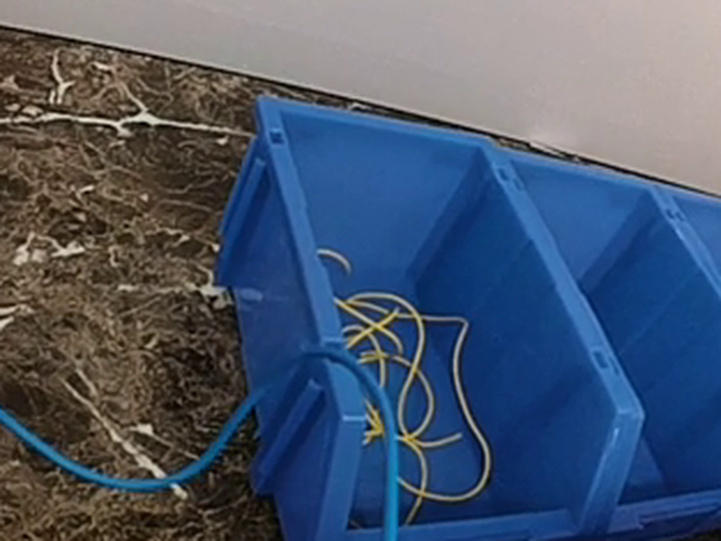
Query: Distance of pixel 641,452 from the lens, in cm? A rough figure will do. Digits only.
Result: 51
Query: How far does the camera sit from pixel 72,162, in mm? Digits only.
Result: 490
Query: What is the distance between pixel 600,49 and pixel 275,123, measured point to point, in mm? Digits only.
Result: 460
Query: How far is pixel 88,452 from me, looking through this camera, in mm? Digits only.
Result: 358
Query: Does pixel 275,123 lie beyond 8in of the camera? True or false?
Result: True
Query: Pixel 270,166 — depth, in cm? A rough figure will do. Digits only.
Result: 39
